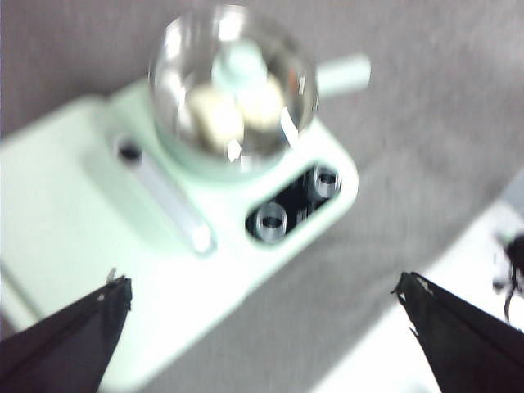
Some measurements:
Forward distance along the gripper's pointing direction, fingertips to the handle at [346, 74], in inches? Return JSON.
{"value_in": 12.8}
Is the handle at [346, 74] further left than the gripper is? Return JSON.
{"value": false}
